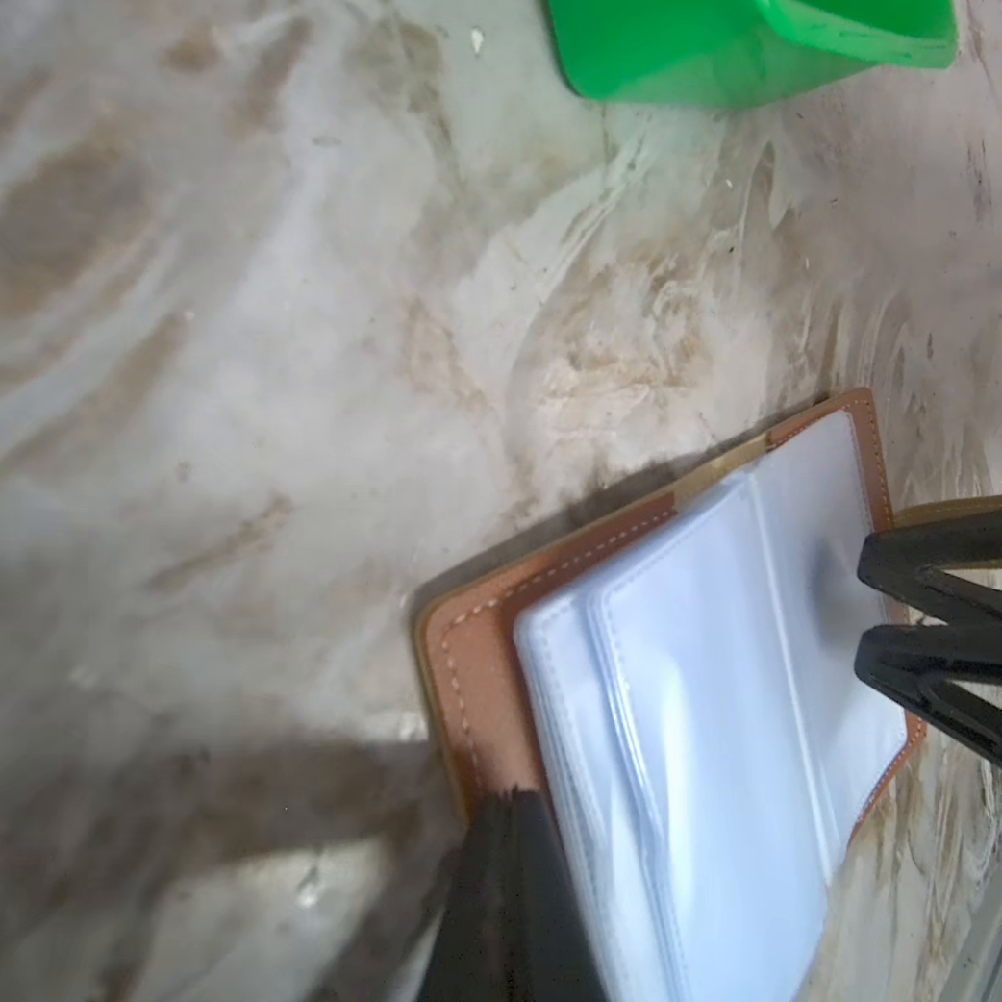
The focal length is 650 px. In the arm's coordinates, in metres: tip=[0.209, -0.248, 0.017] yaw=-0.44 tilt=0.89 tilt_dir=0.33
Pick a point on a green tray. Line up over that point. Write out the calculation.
Green tray: at (676, 23)
Going straight down, the gripper lands at: (481, 813)
Error right in the image ≈ 0.014 m
Error up in the image ≈ 0.112 m
Image right, in the arm's axes = (cos(yaw), sin(yaw)) = (cos(-0.44), sin(-0.44)) = (0.905, -0.426)
Image up, in the arm's axes = (-sin(yaw), cos(yaw)) = (0.426, 0.905)
Move = error right × image right + error up × image up = 0.014 × (0.905, -0.426) + 0.112 × (0.426, 0.905) = (0.060, 0.095) m
Target = tip + move = (0.209, -0.248) + (0.060, 0.095) = (0.269, -0.153) m
Distance to move = √(0.060² + 0.095²) = 0.112 m
Lined up to begin with (within 0.02 m)? 0.112 ≥ 0.02, so no
